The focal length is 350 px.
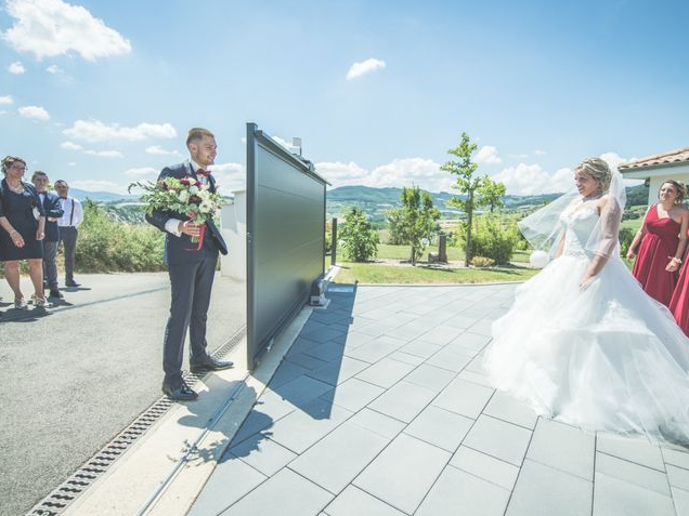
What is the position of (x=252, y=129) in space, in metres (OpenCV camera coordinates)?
(-0.82, -1.15, 3.11)

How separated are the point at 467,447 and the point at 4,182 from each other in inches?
256

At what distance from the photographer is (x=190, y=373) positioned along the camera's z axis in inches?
136

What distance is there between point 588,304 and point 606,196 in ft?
3.17

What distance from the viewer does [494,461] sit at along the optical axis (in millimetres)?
2290

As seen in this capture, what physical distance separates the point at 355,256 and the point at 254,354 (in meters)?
10.4

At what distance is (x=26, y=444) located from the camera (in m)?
2.23

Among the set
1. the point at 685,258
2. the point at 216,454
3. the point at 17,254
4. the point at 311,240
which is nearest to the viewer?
the point at 216,454

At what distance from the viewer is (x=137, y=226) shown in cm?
1204

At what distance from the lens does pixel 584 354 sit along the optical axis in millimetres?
2905

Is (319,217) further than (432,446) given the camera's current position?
Yes

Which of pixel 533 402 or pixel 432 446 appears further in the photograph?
pixel 533 402

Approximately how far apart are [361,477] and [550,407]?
177 centimetres

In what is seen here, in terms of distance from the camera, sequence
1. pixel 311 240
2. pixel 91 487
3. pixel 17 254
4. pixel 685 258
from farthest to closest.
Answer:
pixel 311 240
pixel 17 254
pixel 685 258
pixel 91 487

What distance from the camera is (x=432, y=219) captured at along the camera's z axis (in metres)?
12.6

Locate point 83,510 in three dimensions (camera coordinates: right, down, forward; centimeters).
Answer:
(-129, 124, 173)

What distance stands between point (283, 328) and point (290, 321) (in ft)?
1.63

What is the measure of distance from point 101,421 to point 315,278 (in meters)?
5.06

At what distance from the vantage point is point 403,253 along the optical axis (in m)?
17.6

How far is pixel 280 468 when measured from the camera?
2.13m

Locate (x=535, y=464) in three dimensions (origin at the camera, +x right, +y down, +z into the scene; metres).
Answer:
(1.24, 1.34, 2.28)

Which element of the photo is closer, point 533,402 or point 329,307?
point 533,402

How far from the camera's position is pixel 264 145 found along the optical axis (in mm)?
3550
